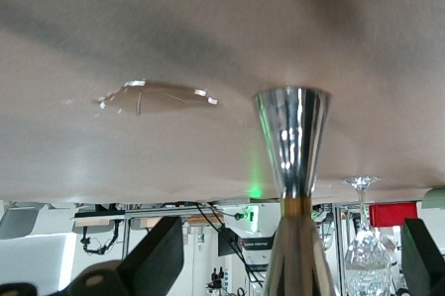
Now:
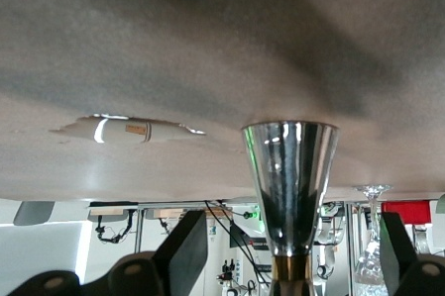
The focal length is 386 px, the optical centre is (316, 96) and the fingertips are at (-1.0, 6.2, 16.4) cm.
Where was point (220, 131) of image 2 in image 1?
[232, 99]
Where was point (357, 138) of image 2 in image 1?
[348, 108]
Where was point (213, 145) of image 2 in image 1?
[224, 117]
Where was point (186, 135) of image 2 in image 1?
[200, 104]
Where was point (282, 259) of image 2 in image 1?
[288, 201]
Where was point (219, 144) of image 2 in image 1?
[230, 116]
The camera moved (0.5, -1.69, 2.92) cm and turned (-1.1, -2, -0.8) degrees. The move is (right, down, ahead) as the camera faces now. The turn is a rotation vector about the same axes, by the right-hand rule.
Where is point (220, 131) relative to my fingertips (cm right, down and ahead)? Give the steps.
In image 1: (232, 99)
Lens distortion: small
With the camera's turn undone = (232, 99) rotated by (1.1, 2, 0.8) degrees = (246, 91)
Shift in y = 91 - 131 = -40 px
Pixels from centre = 91 - 96 = -5 px
Depth = (focal length * move down - pixels from centre * move ahead) / shift = (386 * (-1.69) - (-5) * 2.92) / (-40) = (-652.34 - (-14.6)) / (-40) = -637.74 / (-40) = 15.9 cm
Right of the camera = (x - centre x) * depth / focal length = (220 - 316) * 15.9 / 386 = -4.0 cm
Down from the camera = (y - centre y) * depth / focal length = (131 - 96) * 15.9 / 386 = 1.4 cm
Offset = (right, down, depth) - fingertips = (-4.0, 1.4, 15.9) - (-1.0, 6.2, 16.4) = (-3.0, -4.8, -0.5) cm
Between the fingers? no
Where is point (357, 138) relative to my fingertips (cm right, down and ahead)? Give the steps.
In image 1: (348, 108)
Lens distortion: small
With the camera's turn undone = (348, 108) rotated by (1.1, 2, 0.8) degrees = (361, 101)
Shift in y = 101 - 138 = -37 px
Pixels from centre = 101 - 96 = 5 px
Depth = (focal length * move down - pixels from centre * move ahead) / shift = (386 * (-1.69) - 5 * 2.92) / (-37) = (-652.34 - 14.6) / (-37) = -666.94 / (-37) = 18.0 cm
Right of the camera = (x - centre x) * depth / focal length = (357 - 316) * 18.0 / 386 = 1.9 cm
Down from the camera = (y - centre y) * depth / focal length = (138 - 96) * 18.0 / 386 = 2.0 cm
Offset = (right, down, depth) - fingertips = (1.9, 2.0, 18.0) - (-1.0, 6.2, 16.4) = (2.9, -4.2, 1.6) cm
Between the fingers? no
